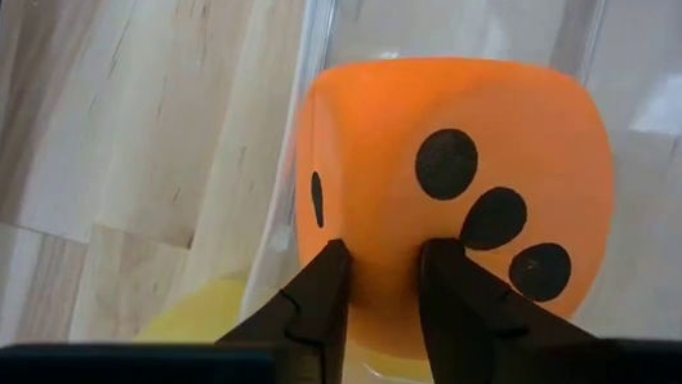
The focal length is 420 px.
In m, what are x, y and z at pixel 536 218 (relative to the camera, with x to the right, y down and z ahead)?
(0.048, 0.006, 0.102)

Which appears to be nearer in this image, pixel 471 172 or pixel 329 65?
pixel 471 172

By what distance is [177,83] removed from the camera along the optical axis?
17.2cm

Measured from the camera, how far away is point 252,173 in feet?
0.595

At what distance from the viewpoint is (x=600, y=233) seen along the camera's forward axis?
0.106 metres

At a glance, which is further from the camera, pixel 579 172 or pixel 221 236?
pixel 221 236

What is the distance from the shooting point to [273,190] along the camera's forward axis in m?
0.183

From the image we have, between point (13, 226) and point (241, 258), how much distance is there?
97 millimetres

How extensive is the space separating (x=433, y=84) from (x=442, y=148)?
15mm

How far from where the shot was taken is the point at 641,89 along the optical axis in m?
0.188

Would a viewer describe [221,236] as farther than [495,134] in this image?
Yes

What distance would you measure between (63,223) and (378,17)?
161 mm

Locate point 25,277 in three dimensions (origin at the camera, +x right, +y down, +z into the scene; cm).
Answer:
(-13.8, 3.7, 18.1)

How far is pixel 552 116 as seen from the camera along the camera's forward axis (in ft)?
0.319

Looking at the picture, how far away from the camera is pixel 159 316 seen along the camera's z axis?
188 millimetres

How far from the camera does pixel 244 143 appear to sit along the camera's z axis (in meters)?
0.179

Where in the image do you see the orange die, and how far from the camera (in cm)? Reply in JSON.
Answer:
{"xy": [453, 184], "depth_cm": 9.6}
